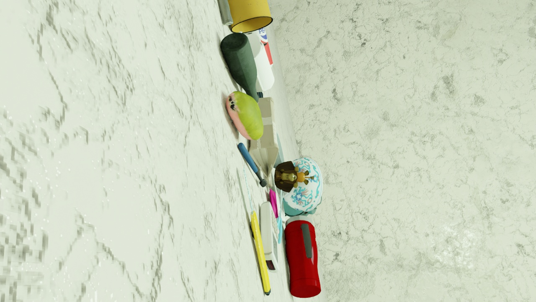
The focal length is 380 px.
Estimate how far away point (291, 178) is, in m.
0.903
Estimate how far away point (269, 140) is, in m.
0.876
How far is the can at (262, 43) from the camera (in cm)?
103.7
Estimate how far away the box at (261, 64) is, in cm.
83.9
